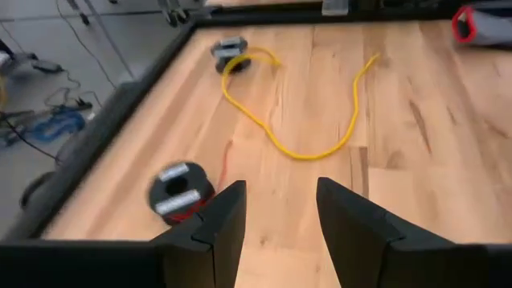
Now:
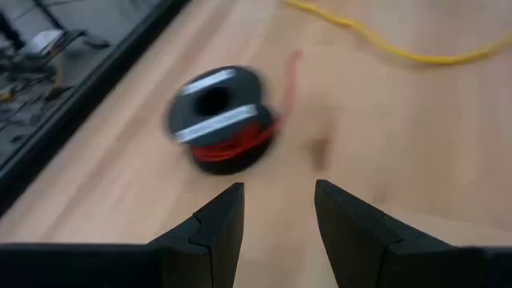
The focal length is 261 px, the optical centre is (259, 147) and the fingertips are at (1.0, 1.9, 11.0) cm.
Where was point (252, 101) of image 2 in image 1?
[200, 186]
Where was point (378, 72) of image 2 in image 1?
[274, 162]
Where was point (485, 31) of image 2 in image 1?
[331, 138]
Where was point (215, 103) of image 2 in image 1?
[178, 185]
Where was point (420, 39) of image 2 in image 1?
[299, 140]
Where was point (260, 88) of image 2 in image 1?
[204, 178]
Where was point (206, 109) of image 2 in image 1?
[173, 190]
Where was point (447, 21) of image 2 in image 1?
[314, 127]
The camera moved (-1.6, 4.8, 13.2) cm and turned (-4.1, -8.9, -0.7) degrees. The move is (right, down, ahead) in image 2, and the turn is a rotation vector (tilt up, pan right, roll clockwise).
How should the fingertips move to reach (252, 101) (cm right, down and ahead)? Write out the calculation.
In image 1: (200, 186)
Lens distortion: small
With the camera's turn undone = (200, 186) rotated by (4.1, 8.9, 0.7) degrees = (241, 166)
Shift in y = 166 - 101 = 65 px
Pixels from centre = 166 - 147 = 19 px
Depth = (focal length * move down - pixels from centre * move ahead) / shift = (261 * 4.8 - 19 * 13.2) / 65 = (1252.8 - 250.8) / 65 = 1002 / 65 = 15.4 cm
Right of the camera = (x - centre x) * depth / focal length = (252 - 259) * 15.4 / 261 = -0.4 cm
Down from the camera = (y - centre y) * depth / focal length = (101 - 147) * 15.4 / 261 = -2.7 cm
Offset = (right, down, depth) - fingertips = (-0.4, -2.7, 15.4) - (1.0, 1.9, 11.0) = (-1.4, -4.6, 4.4) cm
Would closing now pinch that exact spot? no
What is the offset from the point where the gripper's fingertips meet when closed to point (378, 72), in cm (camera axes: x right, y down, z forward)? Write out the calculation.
In image 1: (274, 162)
Lens distortion: small
With the camera's turn undone = (274, 162) rotated by (4.1, 8.9, 0.7) degrees = (315, 144)
Shift in y = 144 - 72 = 72 px
Pixels from centre = 144 - 147 = -3 px
Depth = (focal length * move down - pixels from centre * move ahead) / shift = (261 * 4.8 - (-3) * 13.2) / 72 = (1252.8 - (-39.6)) / 72 = 1292.4 / 72 = 18.0 cm
Right of the camera = (x - centre x) * depth / focal length = (378 - 259) * 18.0 / 261 = 8.2 cm
Down from the camera = (y - centre y) * depth / focal length = (72 - 147) * 18.0 / 261 = -5.2 cm
Offset = (right, down, depth) - fingertips = (8.2, -5.2, 18.0) - (1.0, 1.9, 11.0) = (7.2, -7.1, 7.0) cm
Would closing now pinch that exact spot? no
